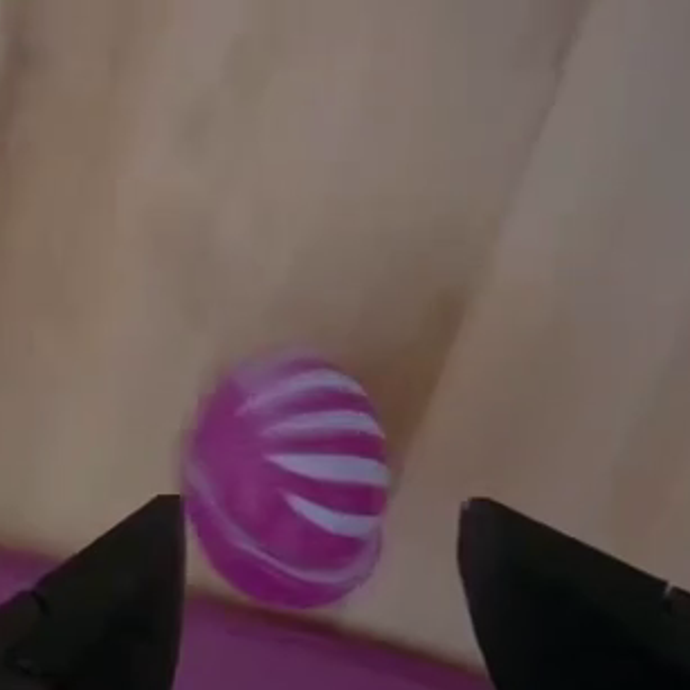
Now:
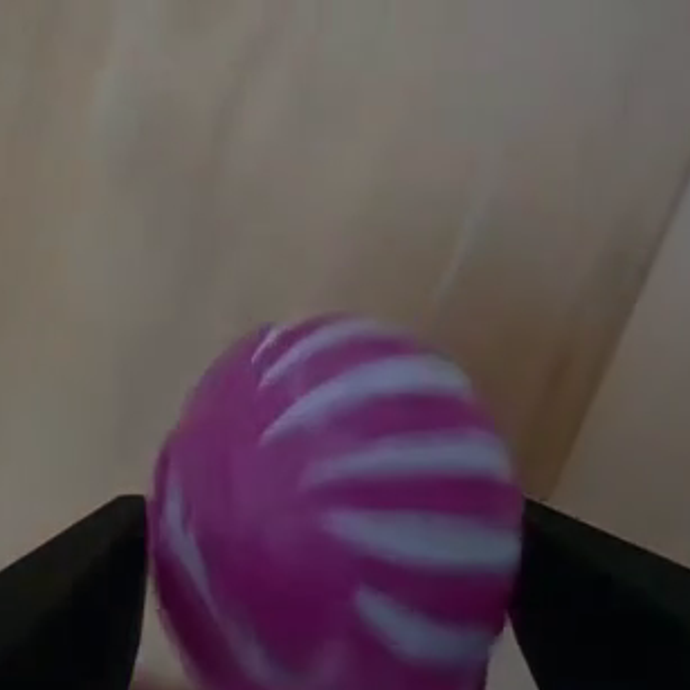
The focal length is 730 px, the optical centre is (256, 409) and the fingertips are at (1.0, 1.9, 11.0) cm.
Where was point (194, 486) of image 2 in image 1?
[209, 466]
